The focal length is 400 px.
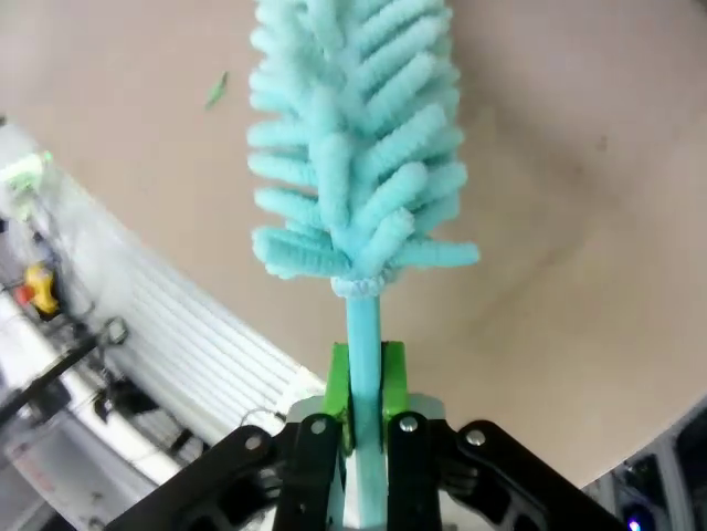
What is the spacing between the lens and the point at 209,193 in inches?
11.81

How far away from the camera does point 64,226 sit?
62.1 cm

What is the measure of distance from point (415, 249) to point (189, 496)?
0.084 metres

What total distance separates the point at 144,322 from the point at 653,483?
1.586 m

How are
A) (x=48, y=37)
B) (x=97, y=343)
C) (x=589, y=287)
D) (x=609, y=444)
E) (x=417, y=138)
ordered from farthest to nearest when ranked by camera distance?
(x=97, y=343), (x=48, y=37), (x=609, y=444), (x=589, y=287), (x=417, y=138)

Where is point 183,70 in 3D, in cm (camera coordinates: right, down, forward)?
(-13.1, -15.6, 26.0)

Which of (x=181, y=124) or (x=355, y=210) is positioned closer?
(x=355, y=210)

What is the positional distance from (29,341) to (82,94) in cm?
69.9

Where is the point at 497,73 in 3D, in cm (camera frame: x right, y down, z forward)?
(8.1, -11.2, 19.5)

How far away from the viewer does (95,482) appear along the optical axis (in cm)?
74.8

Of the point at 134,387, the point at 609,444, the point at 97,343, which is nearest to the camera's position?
the point at 609,444

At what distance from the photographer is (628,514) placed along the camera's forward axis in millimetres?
1002

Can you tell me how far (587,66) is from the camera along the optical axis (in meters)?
0.173

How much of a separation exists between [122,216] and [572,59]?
40.0 centimetres

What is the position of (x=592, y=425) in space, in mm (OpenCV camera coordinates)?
(193, 122, 264)

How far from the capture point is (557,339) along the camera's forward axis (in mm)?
248

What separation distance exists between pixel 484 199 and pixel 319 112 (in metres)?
0.162

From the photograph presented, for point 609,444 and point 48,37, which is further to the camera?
point 48,37

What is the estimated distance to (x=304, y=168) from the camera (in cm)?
10.5

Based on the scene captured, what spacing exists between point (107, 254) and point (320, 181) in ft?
2.151

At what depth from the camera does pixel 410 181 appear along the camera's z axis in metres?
0.094

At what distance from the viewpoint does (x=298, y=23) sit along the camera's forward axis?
0.304 ft

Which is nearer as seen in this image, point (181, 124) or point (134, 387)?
point (181, 124)
